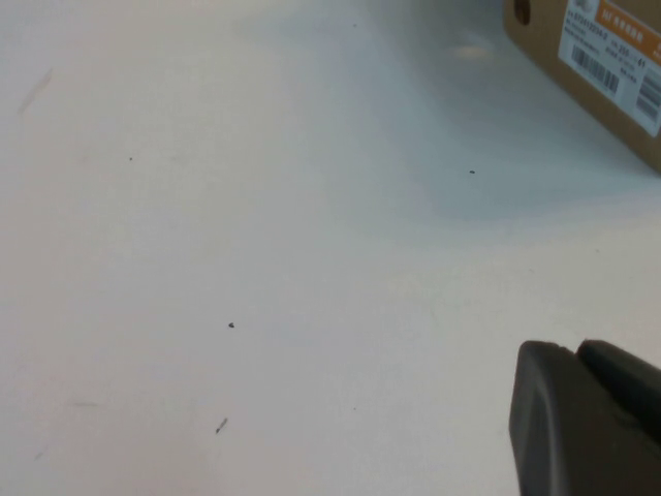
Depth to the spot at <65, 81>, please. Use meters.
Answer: Around 0.470 m.
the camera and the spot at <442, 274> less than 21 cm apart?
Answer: Nope
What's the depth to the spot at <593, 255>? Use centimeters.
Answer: The camera is 30.6 cm from the spot at <593, 255>.
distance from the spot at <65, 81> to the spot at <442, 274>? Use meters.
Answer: That's roughly 0.332 m.
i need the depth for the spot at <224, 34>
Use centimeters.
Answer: I'd estimate 51.9 cm.
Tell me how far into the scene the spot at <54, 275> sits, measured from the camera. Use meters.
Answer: Its depth is about 0.317 m.
